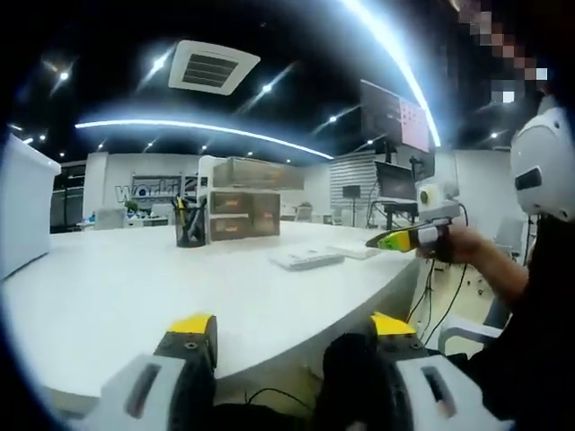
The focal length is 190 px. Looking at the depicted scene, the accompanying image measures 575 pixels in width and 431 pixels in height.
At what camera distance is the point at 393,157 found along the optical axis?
431.9 centimetres

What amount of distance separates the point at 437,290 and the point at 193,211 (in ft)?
7.85

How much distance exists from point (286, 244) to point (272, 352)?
389 millimetres

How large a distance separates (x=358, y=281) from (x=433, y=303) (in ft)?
6.10

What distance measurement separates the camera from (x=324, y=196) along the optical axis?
557.9 centimetres

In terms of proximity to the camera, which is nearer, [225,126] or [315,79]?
[315,79]

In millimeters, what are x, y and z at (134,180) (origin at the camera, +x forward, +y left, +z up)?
(3639, 4185, 1257)

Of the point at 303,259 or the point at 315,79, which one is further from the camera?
the point at 315,79

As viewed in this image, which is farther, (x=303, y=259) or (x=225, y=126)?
(x=225, y=126)

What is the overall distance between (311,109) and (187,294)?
12.251ft

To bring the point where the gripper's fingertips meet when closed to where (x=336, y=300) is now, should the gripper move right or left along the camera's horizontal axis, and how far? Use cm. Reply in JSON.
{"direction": "right", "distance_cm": 4.9}

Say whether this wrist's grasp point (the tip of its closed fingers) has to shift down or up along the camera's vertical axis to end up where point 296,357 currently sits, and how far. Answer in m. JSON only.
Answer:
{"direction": "down", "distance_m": 0.042}

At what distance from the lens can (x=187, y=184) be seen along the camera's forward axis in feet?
14.82

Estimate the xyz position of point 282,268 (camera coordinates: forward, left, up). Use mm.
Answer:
(289, 14, -63)

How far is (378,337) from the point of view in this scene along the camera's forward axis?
7.5 cm

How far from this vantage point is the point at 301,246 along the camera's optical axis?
47.2 cm

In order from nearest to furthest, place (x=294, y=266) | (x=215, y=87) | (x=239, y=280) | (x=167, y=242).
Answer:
(x=239, y=280)
(x=294, y=266)
(x=167, y=242)
(x=215, y=87)

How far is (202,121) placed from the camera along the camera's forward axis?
3183 mm

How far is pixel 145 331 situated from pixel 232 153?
5.78 metres

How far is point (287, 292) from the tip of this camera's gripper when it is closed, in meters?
0.08

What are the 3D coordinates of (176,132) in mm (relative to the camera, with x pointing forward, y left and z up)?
(3431, 2695, 2245)

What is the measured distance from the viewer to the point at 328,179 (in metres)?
5.49

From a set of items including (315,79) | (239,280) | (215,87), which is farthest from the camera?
(315,79)

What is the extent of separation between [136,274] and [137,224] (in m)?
2.63

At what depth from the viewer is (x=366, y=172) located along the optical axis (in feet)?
15.66

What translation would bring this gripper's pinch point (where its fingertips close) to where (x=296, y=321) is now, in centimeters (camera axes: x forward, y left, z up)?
(2.2, -0.6, -2.8)

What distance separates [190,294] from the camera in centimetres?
17.8
